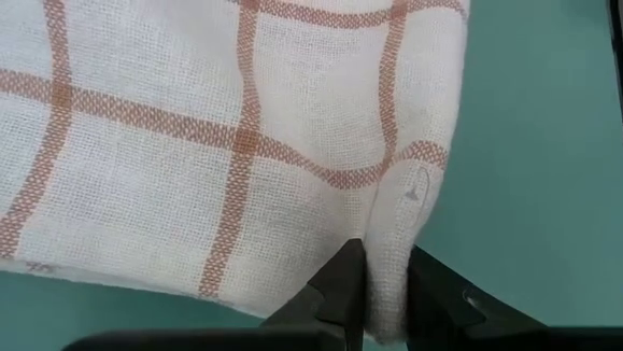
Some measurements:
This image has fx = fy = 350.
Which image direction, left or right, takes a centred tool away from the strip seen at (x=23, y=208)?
Right
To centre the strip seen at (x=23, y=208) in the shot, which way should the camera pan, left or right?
Left
